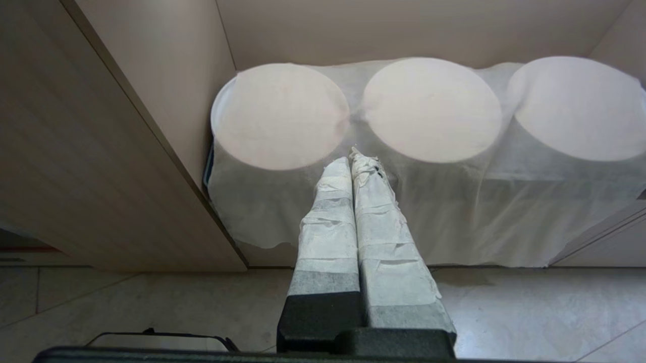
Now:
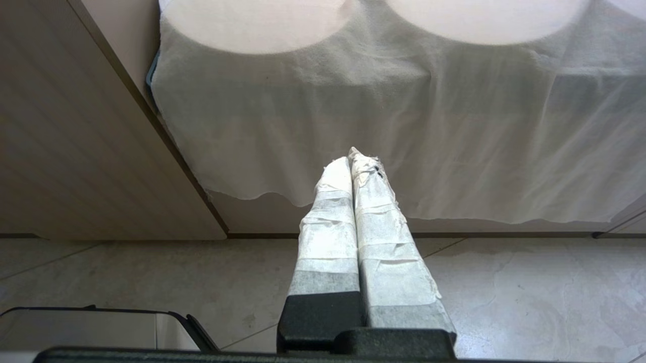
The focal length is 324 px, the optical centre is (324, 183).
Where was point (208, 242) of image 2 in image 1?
[231, 271]
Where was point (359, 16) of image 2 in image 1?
[350, 134]
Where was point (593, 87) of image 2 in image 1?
[509, 186]
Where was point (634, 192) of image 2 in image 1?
[558, 243]
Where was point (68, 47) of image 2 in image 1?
[162, 175]
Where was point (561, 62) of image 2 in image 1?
[486, 171]
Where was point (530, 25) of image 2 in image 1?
[465, 146]
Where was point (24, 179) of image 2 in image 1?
[102, 235]
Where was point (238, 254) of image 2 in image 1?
[255, 282]
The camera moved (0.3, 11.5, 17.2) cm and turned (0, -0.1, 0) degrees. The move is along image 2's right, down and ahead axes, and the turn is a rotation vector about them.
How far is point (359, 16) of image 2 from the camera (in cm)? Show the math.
In image 1: (350, 134)
Lens distortion: small
Without the rotation = (350, 134) rotated by (0, 0.1, 0) degrees = (351, 134)
Parallax in y = 134 − 16 = 118 px
Pixels from centre = 134 − 183 = -49 px
Depth = (focal length × move down − pixels from centre × move ahead) ÷ parallax = (324 × 11.5 − (-49) × 17.2) ÷ 118 = (3726 − (-842.8)) ÷ 118 = 4568.8 ÷ 118 = 38.7 cm
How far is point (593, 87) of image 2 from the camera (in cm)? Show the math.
In image 1: (509, 186)
Lens distortion: small
Without the rotation = (509, 186) rotated by (0, 0.1, 0) degrees = (510, 186)
Parallax in y = 186 − 87 = 99 px
Pixels from centre = 186 − 183 = 3 px
Depth = (focal length × move down − pixels from centre × move ahead) ÷ parallax = (324 × 11.5 − 3 × 17.2) ÷ 99 = (3726 − 51.6) ÷ 99 = 3674.4 ÷ 99 = 37.1 cm
